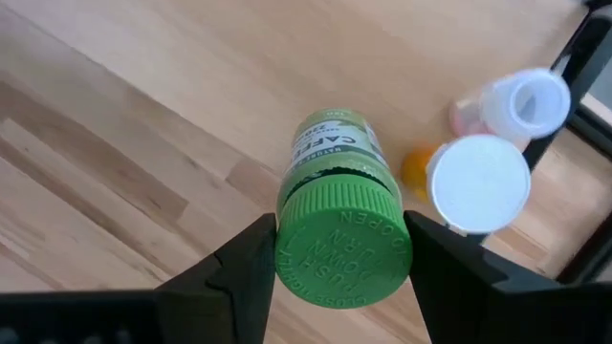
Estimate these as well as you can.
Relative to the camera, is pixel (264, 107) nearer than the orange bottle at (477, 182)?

no

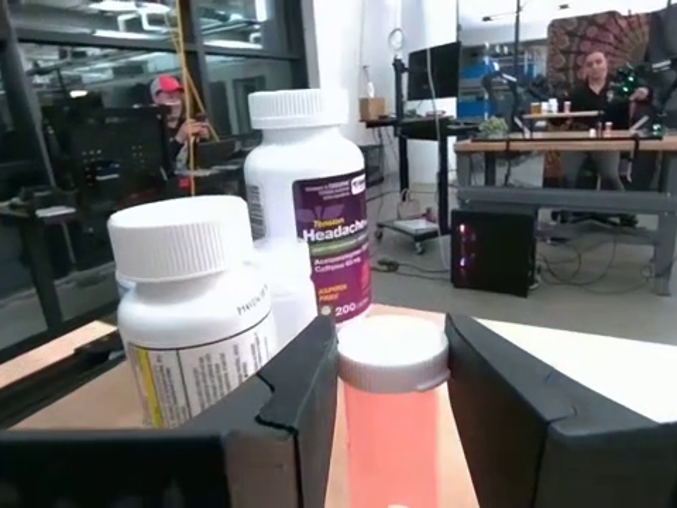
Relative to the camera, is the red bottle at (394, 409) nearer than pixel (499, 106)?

yes

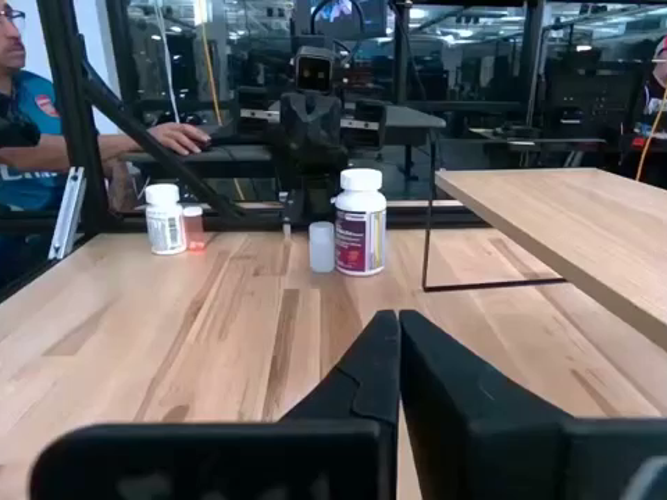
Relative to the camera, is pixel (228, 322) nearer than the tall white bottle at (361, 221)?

yes

